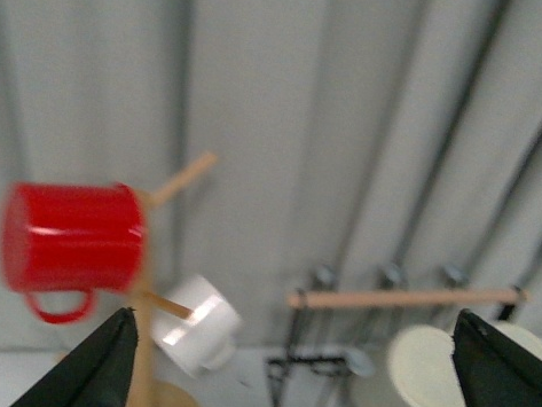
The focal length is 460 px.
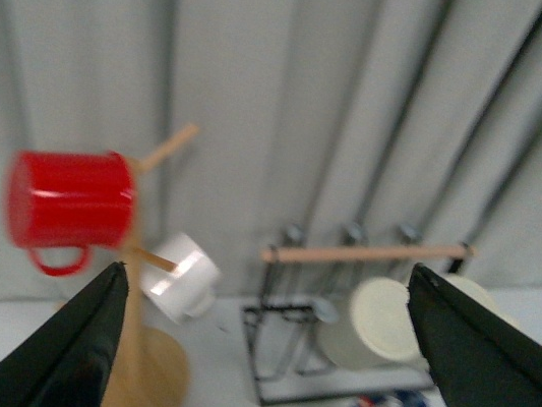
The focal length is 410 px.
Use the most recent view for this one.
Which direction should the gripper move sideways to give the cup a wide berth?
Right
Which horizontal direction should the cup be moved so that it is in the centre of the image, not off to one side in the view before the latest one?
Right
